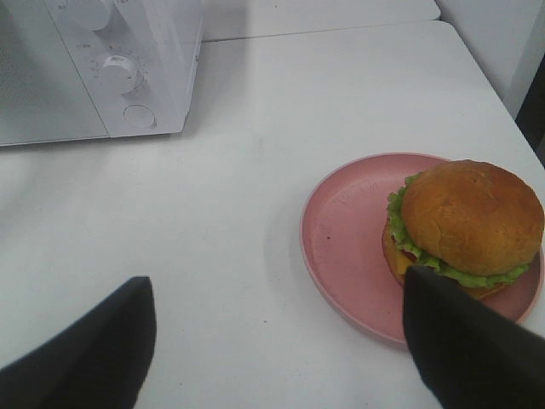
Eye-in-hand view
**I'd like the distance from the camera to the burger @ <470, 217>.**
roughly 309 millimeters

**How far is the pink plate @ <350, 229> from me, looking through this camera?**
roughly 425 millimeters

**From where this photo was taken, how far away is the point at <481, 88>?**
roughly 575 millimeters

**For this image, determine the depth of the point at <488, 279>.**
roughly 327 millimeters

